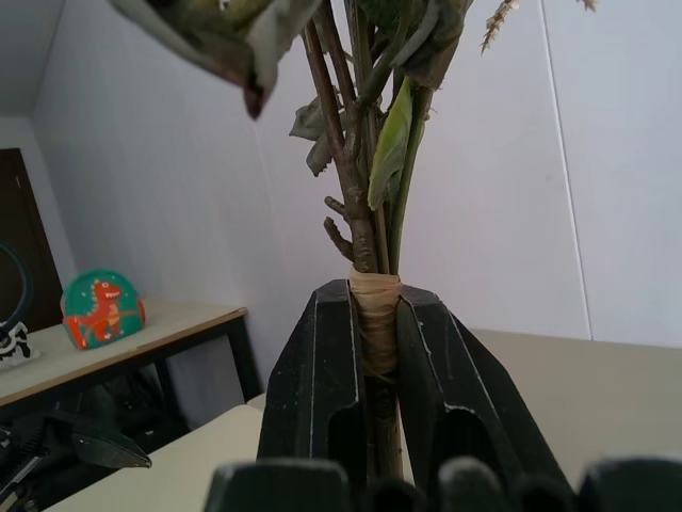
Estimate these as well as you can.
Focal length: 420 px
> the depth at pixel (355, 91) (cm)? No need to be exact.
Pixel (355, 91) sits about 8 cm away.
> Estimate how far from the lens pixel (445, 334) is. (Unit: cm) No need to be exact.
Depth: 7 cm.
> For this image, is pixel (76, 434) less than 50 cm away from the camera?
yes
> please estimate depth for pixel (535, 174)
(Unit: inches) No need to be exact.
Somewhere near 23 in.
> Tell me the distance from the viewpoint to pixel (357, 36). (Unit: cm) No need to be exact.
8 cm.
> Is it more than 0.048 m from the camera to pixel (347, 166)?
yes
